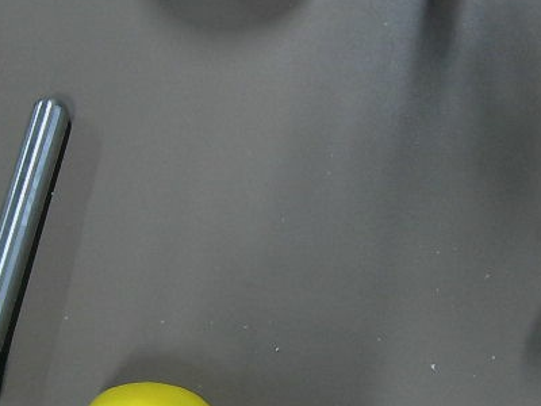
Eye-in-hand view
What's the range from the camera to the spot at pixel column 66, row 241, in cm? 43.2 cm
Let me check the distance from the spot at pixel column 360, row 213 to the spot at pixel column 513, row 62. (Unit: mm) 145 mm
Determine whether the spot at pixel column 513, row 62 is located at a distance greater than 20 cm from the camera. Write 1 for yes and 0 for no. 1
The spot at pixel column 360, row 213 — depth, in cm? 40.4 cm
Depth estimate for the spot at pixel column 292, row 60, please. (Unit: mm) 435 mm
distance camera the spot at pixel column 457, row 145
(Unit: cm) 40.4 cm
